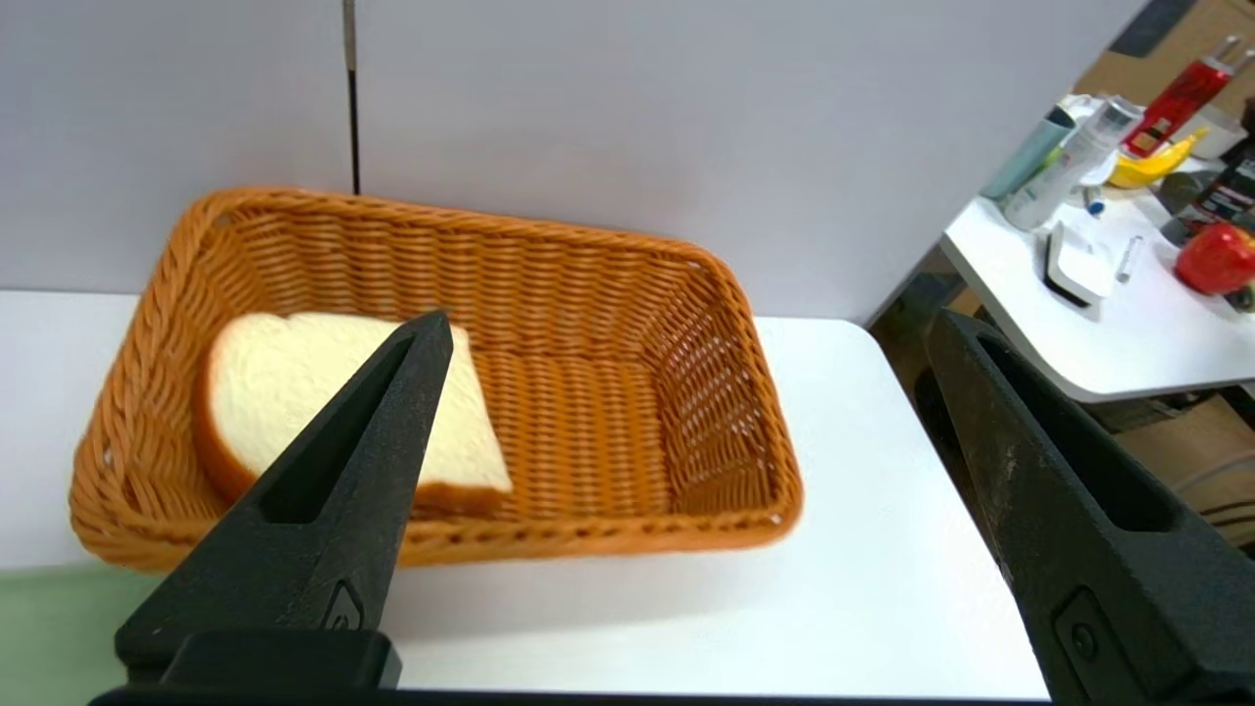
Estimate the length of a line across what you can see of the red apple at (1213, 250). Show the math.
Real size ≈ 8.4 cm
Opposite edges: (1213, 225), (1213, 295)
Size in the image = 295 - 225 = 70 px
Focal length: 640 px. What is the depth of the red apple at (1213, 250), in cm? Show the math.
Depth = focal length * real size / size in the image = 640 * 8.4 / 70 = 76.8 cm
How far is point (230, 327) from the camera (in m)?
0.300
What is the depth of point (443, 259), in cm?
36.1
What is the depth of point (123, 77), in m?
0.270
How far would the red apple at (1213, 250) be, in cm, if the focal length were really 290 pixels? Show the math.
Depth = focal length * real size / size in the image = 290 * 8.4 / 70 = 34.8 cm
